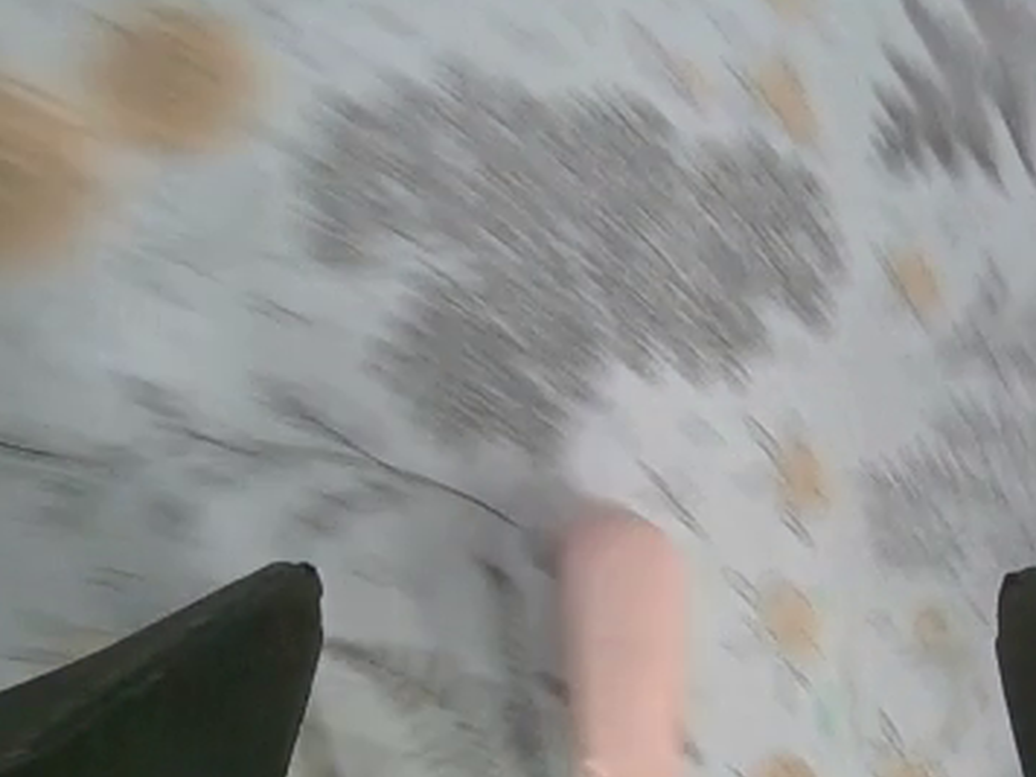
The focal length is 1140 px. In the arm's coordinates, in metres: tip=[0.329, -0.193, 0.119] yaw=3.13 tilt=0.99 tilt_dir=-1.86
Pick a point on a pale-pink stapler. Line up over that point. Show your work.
Pale-pink stapler: at (624, 571)
Spot straight below the gripper: (464, 553)
Gap right in the image: about 0.023 m
Gap up in the image: about -0.003 m
Image right, in the arm's axes = (cos(yaw), sin(yaw)) = (cos(3.13), sin(3.13)) = (-1.000, 0.012)
Image up, in the arm's axes = (-sin(yaw), cos(yaw)) = (-0.012, -1.000)
Move = gap right * image right + gap up * image up = 0.023 * (-1.000, 0.012) + (-0.003) * (-0.012, -1.000) = (-0.023, 0.003) m
New position = tip + move = (0.329, -0.193) + (-0.023, 0.003) = (0.306, -0.190) m
Distance to move = sqrt((-0.023)^2 + 0.003^2) = 0.023 m
Lined up before moving (within 0.02 m)? 0.023 >= 0.02, so no
